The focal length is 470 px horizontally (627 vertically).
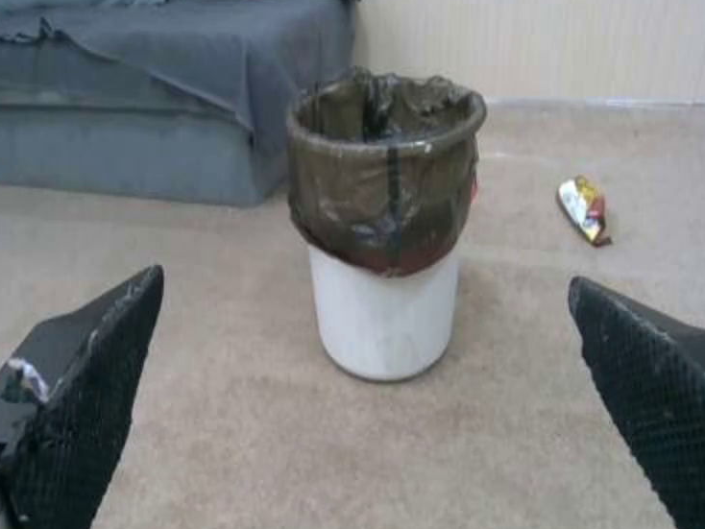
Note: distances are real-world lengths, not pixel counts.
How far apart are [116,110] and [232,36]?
0.340m

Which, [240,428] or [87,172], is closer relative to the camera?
[240,428]

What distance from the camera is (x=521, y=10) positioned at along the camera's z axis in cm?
147.5

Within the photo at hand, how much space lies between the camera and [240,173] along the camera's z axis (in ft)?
3.373

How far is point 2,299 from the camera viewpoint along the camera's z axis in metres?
0.808

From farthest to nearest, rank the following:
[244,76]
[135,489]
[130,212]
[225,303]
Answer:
[130,212]
[244,76]
[225,303]
[135,489]

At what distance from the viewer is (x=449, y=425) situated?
1.875 ft

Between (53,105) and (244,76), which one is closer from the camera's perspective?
(244,76)

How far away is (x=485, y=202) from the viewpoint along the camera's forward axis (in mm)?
1034

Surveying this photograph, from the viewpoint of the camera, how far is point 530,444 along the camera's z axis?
0.550 meters

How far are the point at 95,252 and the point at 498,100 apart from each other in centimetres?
123.8

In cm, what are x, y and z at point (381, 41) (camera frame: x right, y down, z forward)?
(9.4, -54.7, 159.8)

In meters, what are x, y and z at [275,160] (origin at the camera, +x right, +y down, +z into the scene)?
(-0.171, -0.169, 1.040)

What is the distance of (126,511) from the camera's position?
1.581 ft

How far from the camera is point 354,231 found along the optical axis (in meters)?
0.545

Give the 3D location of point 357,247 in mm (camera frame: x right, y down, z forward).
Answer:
(5, -14, 547)

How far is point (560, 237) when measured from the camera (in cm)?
90.4

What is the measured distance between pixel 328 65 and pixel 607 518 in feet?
3.343

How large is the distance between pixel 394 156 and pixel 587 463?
32.6 cm

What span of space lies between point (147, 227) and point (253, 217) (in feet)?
0.774

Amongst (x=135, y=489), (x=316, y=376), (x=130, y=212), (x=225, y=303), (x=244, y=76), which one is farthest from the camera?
(x=130, y=212)

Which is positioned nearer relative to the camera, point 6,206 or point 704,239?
point 704,239

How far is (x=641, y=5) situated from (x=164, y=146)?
4.301 ft
